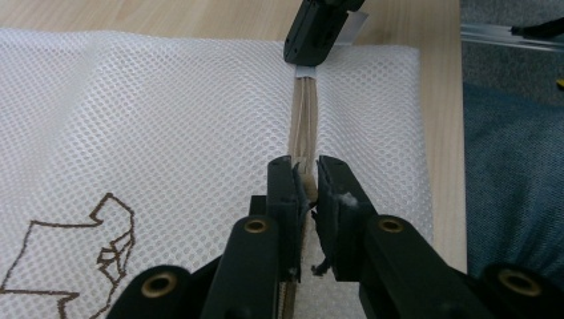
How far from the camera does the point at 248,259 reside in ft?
0.198

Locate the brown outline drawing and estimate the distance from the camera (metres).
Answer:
[80, 253], 0.148 metres

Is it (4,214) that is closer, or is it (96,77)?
(4,214)

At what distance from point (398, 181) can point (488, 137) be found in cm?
11.0

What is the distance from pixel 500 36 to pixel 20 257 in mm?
1191

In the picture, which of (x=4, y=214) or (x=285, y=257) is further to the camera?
(x=4, y=214)

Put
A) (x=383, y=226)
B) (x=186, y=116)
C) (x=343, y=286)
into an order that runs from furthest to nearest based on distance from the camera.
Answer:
(x=186, y=116) → (x=343, y=286) → (x=383, y=226)

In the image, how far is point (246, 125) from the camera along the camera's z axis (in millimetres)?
175

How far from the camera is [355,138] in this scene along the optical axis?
16.2 centimetres

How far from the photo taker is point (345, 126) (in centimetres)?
16.5

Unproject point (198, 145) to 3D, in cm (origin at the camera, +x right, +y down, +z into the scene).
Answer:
(-5.0, -0.8, 17.3)

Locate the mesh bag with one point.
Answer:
(166,113)

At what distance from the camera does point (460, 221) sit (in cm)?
14.5

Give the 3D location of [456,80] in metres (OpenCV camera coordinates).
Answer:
(0.112, -0.051, 0.184)

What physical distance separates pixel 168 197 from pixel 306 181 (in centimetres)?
8.4

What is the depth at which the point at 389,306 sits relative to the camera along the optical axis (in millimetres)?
61

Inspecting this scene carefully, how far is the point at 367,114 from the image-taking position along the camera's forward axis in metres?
0.170

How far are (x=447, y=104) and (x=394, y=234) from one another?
14.3 cm

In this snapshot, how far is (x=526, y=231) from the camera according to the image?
0.648 feet
